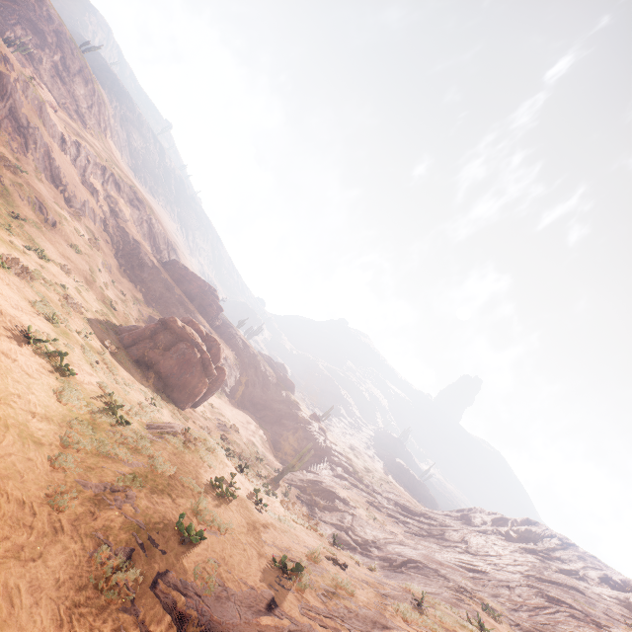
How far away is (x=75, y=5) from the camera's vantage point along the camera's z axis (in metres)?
77.1

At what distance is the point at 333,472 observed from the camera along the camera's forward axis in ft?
144

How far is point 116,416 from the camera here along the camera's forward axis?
10.2 m

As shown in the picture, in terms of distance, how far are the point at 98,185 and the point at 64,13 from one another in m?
66.1

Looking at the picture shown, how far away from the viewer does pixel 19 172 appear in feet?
81.3

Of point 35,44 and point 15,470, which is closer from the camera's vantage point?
point 15,470

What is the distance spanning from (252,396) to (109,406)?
44.0m

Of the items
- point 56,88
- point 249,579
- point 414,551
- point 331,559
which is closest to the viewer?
point 249,579

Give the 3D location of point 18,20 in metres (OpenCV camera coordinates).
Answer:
(-42.72, -42.44, 45.34)

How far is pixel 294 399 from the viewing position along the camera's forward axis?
2347 inches

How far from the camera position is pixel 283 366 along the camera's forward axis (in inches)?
2643

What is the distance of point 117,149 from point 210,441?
7249 cm

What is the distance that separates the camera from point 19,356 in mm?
8469

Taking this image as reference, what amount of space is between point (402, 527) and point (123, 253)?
1958 inches

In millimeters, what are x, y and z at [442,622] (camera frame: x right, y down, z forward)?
(3796, 9172, 9453)

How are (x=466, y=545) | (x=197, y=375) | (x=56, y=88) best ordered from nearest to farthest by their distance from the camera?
(x=197, y=375), (x=466, y=545), (x=56, y=88)

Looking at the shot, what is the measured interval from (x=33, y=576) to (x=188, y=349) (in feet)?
61.1

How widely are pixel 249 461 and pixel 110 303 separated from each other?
1805cm

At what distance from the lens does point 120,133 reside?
224 ft

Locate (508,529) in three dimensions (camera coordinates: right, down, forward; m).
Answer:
(26.40, 29.39, 43.44)

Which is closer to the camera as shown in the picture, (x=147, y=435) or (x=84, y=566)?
(x=84, y=566)

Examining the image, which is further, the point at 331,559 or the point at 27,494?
the point at 331,559

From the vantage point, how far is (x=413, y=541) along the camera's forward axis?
32.2 m
